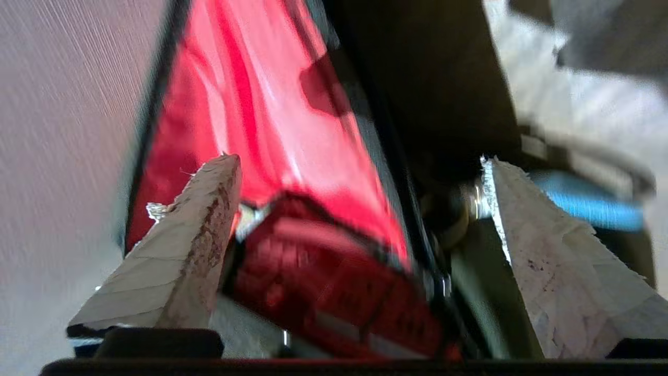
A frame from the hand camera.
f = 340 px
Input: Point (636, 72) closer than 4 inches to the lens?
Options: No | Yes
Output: No
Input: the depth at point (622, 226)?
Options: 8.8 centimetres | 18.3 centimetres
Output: 18.3 centimetres
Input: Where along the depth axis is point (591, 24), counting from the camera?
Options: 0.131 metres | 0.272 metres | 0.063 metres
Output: 0.131 metres
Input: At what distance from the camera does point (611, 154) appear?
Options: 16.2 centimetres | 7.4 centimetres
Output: 16.2 centimetres
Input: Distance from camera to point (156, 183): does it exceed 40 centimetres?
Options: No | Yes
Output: No
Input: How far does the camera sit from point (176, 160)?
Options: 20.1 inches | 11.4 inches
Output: 11.4 inches
